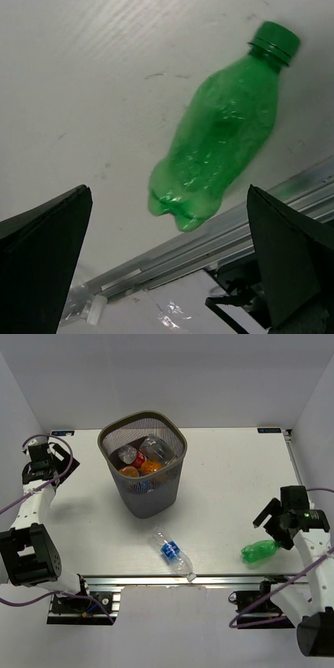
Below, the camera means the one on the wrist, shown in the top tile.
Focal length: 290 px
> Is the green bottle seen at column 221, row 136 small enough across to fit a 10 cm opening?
yes
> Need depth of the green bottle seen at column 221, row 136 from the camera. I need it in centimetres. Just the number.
19
